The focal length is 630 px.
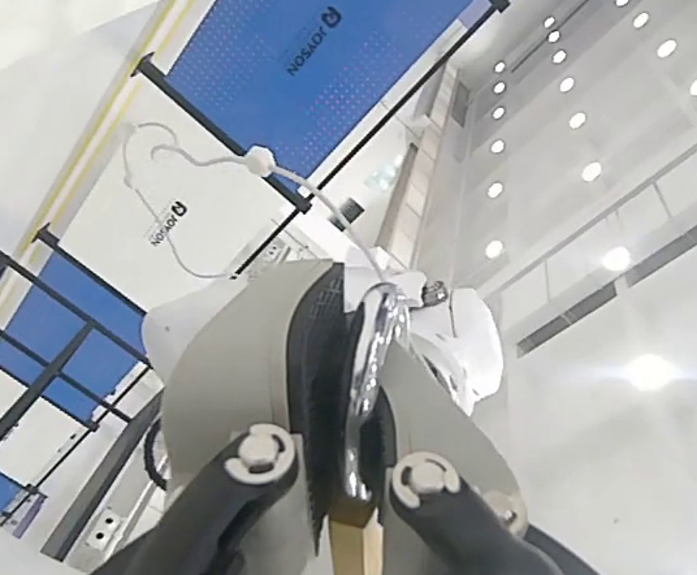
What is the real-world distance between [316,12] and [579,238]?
326.19 inches

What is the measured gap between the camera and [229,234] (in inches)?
157.57

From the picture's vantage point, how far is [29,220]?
4076 mm

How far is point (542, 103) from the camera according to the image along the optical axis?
1174.9 centimetres

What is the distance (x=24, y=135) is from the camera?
286.6 cm

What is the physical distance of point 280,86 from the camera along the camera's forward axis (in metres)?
3.386

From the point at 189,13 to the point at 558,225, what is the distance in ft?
27.882

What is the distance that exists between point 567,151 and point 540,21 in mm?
2832

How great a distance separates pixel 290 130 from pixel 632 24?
10.151 metres

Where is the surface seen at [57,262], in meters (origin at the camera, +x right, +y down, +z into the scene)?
(-2.134, -0.186, 4.579)

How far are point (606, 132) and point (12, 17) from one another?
1153.5 cm

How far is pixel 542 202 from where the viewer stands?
35.758 feet

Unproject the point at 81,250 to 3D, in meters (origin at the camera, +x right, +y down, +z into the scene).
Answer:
(-1.921, -0.266, 4.493)

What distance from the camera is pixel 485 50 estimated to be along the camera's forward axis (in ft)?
40.813

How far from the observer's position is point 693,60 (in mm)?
10107

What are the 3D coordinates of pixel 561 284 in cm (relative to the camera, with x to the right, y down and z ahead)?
(354.1, -5.4, 1030.3)

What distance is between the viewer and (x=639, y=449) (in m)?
8.736

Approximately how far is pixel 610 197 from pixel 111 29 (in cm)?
905.3
